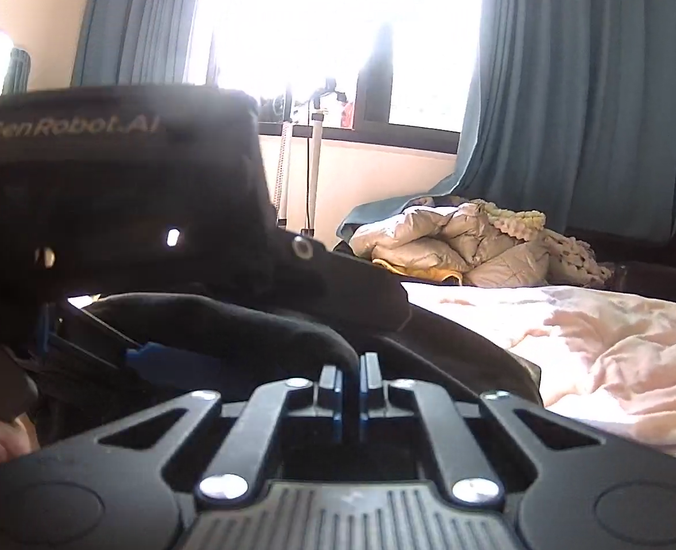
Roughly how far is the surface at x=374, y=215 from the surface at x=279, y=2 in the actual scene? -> Taking depth into account, the surface at x=374, y=215 and the surface at x=279, y=2 are 1.23 meters apart.
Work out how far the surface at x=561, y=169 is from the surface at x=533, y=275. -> The surface at x=561, y=169 and the surface at x=533, y=275 sit about 0.67 meters from each other.
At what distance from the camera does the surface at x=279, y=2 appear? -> The z-distance from the camera to the surface at x=279, y=2 is 1.78 meters.
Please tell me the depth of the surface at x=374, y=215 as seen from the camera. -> From the lens, the surface at x=374, y=215 is about 1.52 meters away.
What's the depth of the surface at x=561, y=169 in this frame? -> The surface at x=561, y=169 sits 1.54 meters from the camera.
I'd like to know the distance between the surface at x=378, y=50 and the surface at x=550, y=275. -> The 3D distance between the surface at x=378, y=50 and the surface at x=550, y=275 comes to 1.24 meters.
